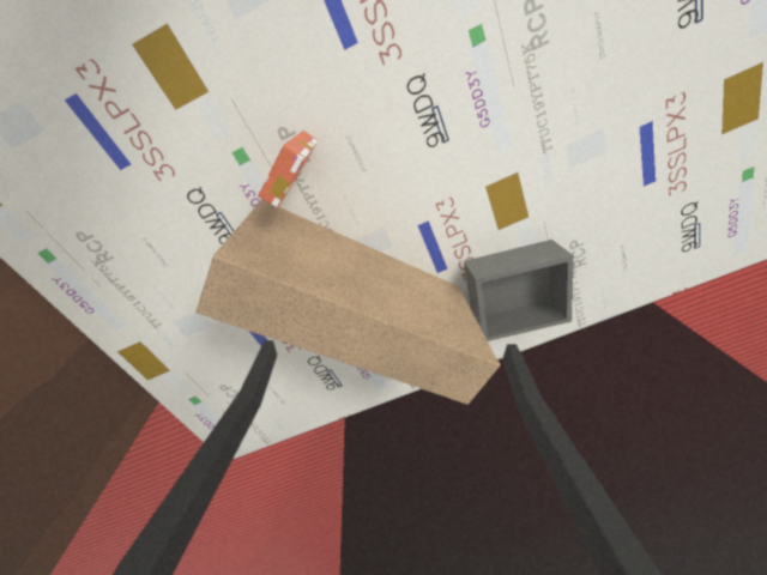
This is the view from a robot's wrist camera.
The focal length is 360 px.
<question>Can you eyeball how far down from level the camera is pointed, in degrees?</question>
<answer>about 61°</answer>
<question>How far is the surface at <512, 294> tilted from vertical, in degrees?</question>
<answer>about 90°</answer>
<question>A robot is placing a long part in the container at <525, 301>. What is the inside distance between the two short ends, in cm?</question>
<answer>about 7 centimetres</answer>
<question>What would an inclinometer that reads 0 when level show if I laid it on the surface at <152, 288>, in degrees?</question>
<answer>about 0°</answer>
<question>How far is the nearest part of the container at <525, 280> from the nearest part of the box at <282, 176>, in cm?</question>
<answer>about 17 centimetres</answer>
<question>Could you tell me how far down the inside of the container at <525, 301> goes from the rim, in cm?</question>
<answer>about 3 centimetres</answer>
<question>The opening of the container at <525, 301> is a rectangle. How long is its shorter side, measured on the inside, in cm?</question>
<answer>about 6 centimetres</answer>
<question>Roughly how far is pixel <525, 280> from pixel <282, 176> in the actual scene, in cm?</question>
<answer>about 25 centimetres</answer>
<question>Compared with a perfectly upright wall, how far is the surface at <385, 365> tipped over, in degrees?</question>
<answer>about 90°</answer>
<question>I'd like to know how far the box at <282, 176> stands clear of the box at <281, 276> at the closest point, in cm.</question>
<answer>about 3 centimetres</answer>
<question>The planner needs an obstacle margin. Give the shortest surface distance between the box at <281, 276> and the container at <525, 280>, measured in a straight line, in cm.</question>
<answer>about 1 centimetre</answer>
